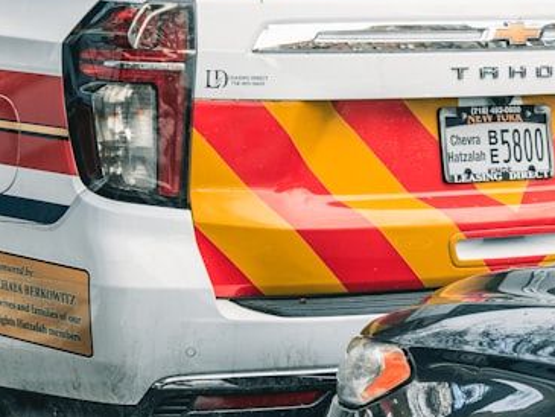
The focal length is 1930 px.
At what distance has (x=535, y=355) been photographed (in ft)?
10.7

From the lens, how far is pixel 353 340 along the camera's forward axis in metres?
3.76

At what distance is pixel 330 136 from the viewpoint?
14.2ft

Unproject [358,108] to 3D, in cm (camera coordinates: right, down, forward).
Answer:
(18, -22, 436)

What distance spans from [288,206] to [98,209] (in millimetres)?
422

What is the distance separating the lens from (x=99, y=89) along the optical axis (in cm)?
422

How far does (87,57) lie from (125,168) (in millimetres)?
263

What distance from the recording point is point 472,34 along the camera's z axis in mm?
4499

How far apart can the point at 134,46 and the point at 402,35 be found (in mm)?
628

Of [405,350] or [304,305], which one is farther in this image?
[304,305]

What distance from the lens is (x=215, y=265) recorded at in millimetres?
4234

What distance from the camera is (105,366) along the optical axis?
14.0ft

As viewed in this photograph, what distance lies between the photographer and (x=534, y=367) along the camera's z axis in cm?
325

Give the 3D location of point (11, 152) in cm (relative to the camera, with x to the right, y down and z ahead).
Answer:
(-61, -13, 442)

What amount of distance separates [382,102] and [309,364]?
0.61m

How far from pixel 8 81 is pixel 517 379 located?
5.39 feet

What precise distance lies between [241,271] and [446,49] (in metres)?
0.71

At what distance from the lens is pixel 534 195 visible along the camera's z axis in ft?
15.2

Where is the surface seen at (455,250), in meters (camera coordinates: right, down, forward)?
(0.41, 0.10, 4.51)
